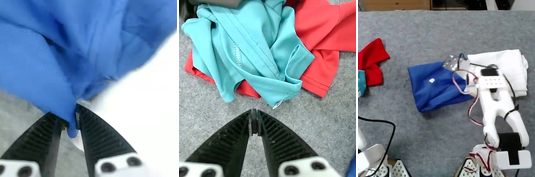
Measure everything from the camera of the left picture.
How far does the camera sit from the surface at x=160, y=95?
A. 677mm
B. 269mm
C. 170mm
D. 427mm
C
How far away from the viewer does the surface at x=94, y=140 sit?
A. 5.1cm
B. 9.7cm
B
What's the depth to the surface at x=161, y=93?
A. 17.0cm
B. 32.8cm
A
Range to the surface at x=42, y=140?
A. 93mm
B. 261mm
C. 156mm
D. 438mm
A
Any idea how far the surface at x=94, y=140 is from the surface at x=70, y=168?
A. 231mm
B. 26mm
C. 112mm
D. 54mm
C
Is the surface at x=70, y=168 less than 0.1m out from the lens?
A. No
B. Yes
A
